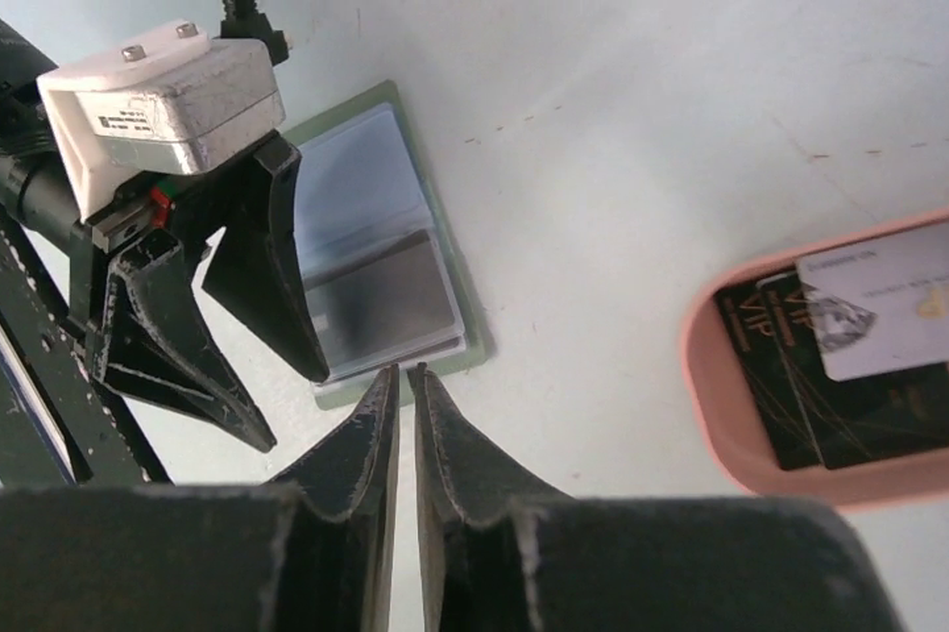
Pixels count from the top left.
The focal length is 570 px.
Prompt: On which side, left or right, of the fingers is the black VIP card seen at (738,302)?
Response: right

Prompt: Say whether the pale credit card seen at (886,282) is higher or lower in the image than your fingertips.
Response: higher

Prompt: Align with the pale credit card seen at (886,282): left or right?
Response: right

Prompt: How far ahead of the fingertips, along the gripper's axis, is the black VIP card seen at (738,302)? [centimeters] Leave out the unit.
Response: 8.2

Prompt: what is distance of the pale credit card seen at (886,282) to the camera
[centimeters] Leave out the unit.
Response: 23.1

